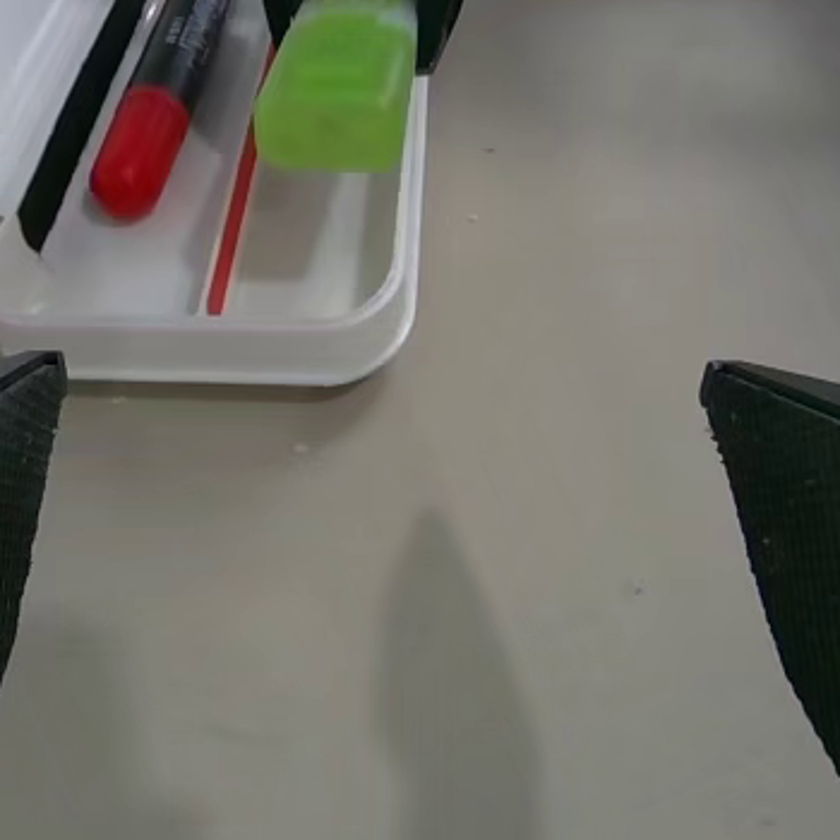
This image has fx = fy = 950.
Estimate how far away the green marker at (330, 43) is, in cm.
17.6
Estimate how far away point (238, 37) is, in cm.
24.4
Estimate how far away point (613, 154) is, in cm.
20.4
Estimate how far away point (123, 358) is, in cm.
16.3
